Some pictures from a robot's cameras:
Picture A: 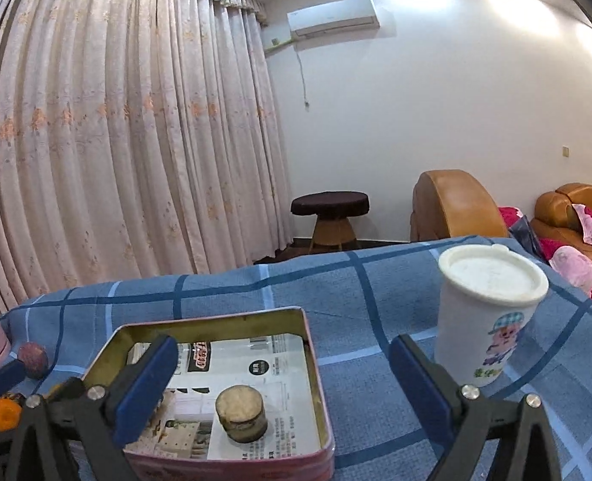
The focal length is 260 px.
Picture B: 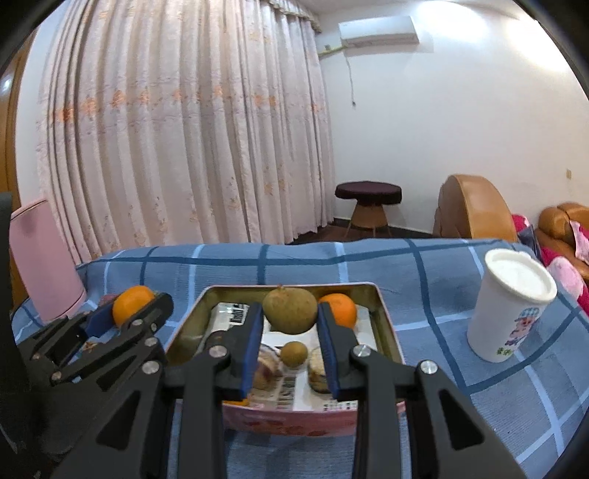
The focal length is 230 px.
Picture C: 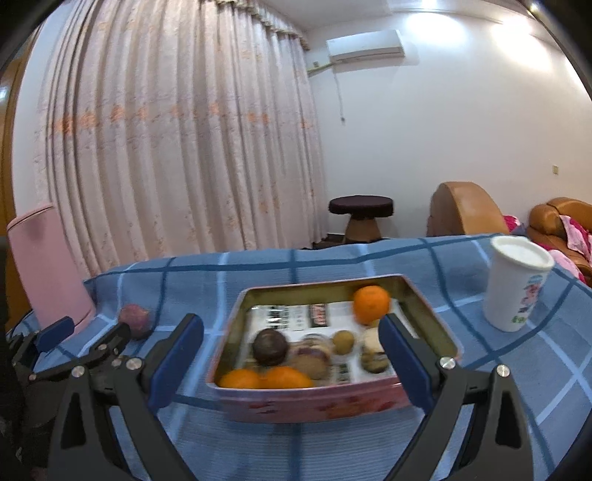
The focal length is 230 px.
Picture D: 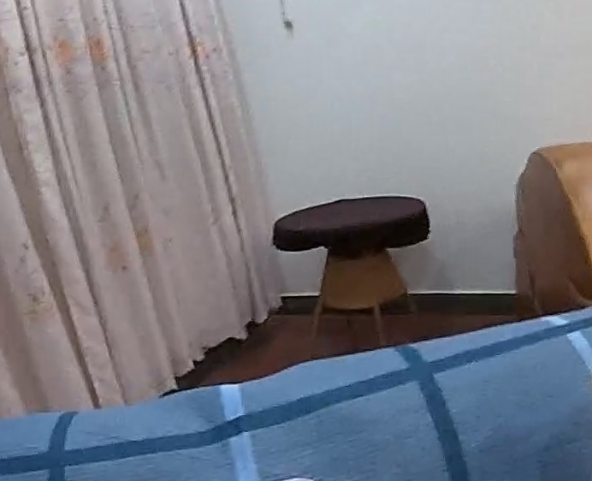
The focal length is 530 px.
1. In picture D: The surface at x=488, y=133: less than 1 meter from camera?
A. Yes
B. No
B. No
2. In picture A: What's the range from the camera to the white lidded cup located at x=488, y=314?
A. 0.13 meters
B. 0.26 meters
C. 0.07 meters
A. 0.13 meters
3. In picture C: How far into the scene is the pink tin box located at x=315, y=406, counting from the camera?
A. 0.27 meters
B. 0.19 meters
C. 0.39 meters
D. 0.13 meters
D. 0.13 meters
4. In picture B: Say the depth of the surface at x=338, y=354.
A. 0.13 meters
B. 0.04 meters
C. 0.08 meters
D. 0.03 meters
C. 0.08 meters
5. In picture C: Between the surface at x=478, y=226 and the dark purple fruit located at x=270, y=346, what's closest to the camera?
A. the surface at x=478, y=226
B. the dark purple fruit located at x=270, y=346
B. the dark purple fruit located at x=270, y=346
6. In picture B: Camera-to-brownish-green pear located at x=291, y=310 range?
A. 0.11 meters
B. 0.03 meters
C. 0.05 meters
A. 0.11 meters
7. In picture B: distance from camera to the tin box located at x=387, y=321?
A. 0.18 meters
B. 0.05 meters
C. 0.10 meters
A. 0.18 meters
